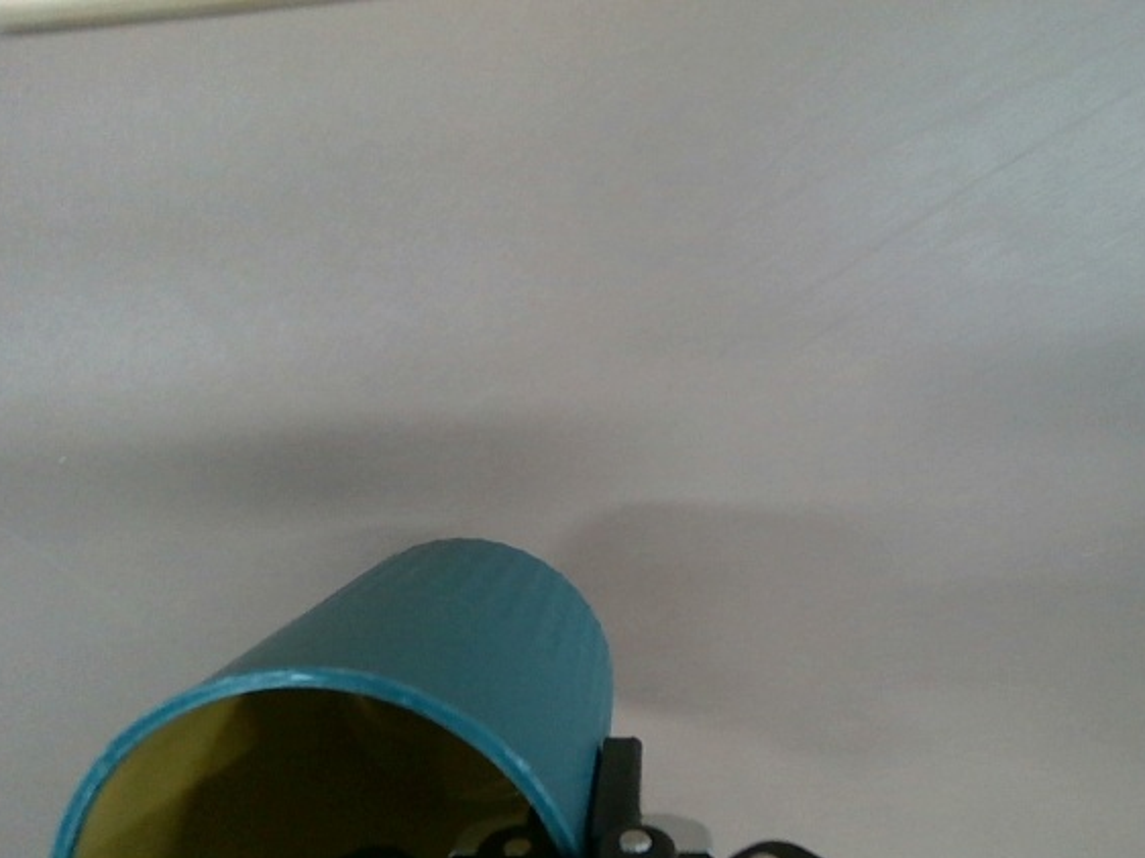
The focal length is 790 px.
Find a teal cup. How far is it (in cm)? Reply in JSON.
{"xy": [300, 769], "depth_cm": 19.3}
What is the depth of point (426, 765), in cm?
22.1
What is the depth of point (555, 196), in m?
0.26
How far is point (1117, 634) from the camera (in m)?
0.27
